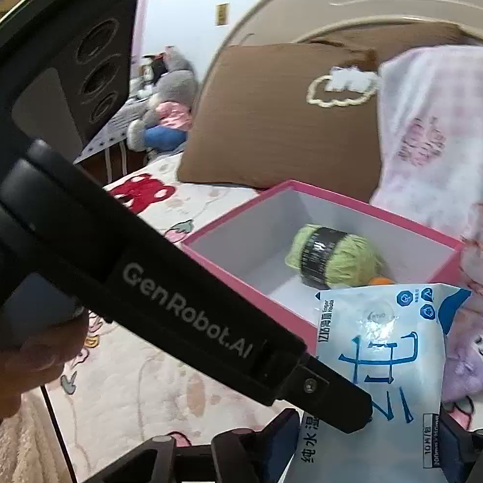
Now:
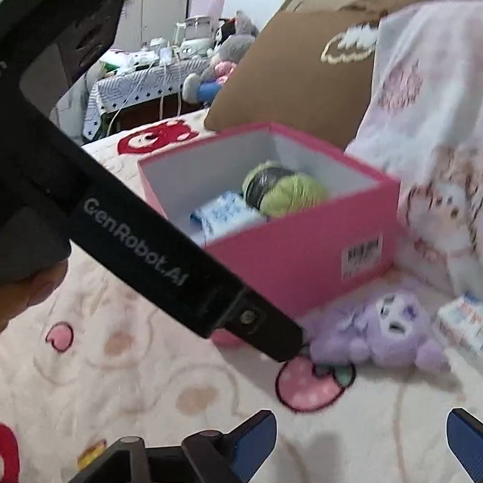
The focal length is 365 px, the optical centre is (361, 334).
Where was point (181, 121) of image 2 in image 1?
[146, 175]
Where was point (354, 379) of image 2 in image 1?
[473, 406]
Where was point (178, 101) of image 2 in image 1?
[122, 150]
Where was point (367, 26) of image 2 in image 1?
[354, 68]
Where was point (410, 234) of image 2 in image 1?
[463, 277]
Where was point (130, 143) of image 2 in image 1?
hidden
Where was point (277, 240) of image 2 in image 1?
hidden
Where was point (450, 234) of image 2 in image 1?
out of view
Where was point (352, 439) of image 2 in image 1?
out of view
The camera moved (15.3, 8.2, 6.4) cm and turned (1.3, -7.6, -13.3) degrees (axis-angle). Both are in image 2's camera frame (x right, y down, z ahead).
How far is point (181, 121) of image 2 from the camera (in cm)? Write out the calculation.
Match in image 1: (146, 175)
Lens distortion: too large to triangulate
Depth ≈ 80.8 cm
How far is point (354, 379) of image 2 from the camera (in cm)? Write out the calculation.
Match in image 1: (473, 406)
Lens distortion: too large to triangulate
Depth ≈ 29.2 cm
